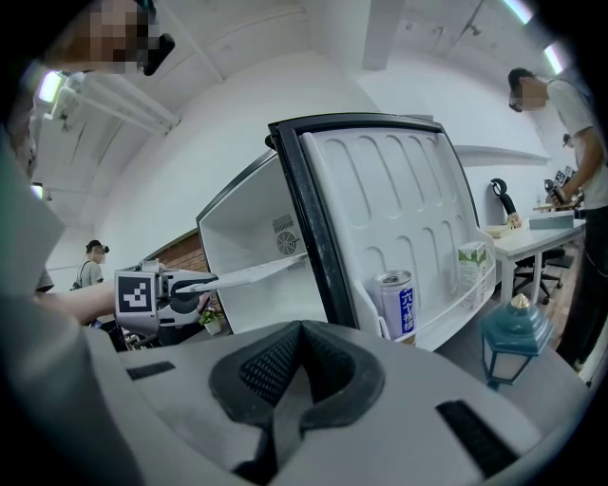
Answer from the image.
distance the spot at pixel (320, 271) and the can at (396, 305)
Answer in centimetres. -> approx 10 cm
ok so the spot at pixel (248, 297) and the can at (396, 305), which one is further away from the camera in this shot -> It would be the spot at pixel (248, 297).
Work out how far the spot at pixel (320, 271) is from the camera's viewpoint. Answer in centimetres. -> The camera is 19 cm from the spot at pixel (320, 271).
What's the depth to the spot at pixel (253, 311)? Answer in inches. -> Roughly 20 in from the viewpoint.
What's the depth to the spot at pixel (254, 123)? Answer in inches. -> About 35 in.
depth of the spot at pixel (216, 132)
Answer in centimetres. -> Maybe 95 cm.
